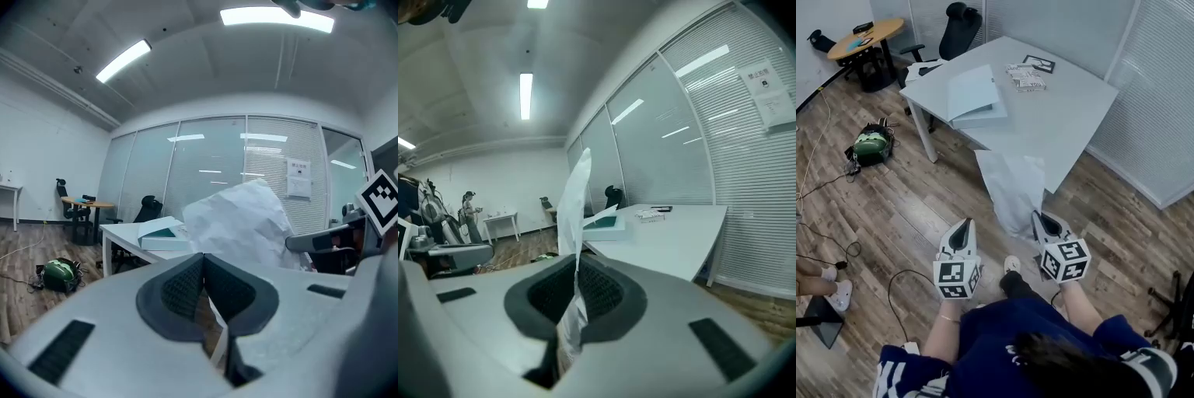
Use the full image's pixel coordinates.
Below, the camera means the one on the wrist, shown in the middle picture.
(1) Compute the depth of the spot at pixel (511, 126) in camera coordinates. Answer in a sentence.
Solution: The spot at pixel (511, 126) sits 228.5 cm from the camera.
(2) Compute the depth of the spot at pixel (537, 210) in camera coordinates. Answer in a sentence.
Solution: The spot at pixel (537, 210) sits 319.3 cm from the camera.
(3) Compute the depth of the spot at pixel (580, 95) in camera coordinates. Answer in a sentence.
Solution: The spot at pixel (580, 95) sits 201.1 cm from the camera.
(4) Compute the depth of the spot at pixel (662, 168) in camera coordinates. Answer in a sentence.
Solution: The spot at pixel (662, 168) sits 118.7 cm from the camera.
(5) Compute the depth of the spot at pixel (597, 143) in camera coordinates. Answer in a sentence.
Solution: The spot at pixel (597, 143) sits 207.9 cm from the camera.
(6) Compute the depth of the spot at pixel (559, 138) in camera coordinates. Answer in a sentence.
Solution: The spot at pixel (559, 138) sits 308.6 cm from the camera.
